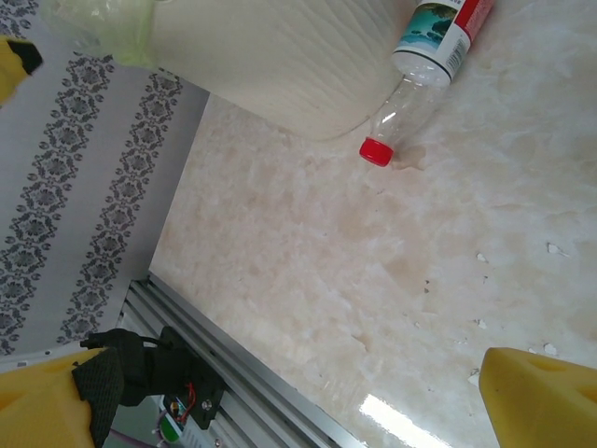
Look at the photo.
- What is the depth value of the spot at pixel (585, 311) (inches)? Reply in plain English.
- 9.8 inches or so.
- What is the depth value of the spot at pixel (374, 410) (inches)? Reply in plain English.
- 13.3 inches or so.
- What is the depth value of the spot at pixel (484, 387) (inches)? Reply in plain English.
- 3.7 inches or so.
